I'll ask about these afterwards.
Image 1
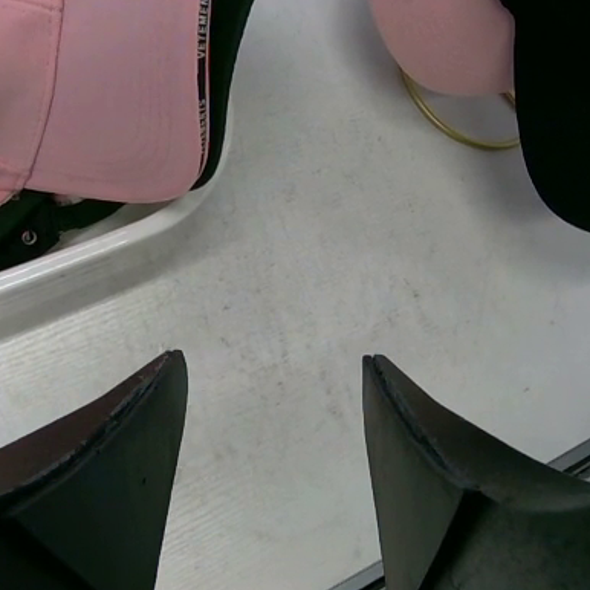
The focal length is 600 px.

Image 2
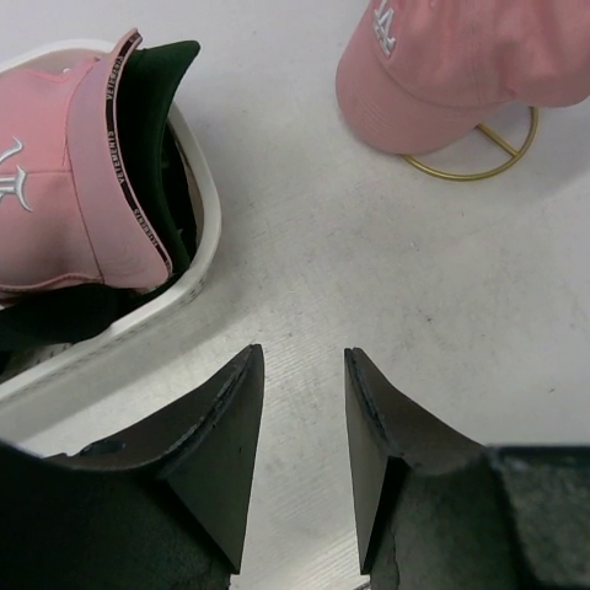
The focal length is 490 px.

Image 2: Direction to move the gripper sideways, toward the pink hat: left.
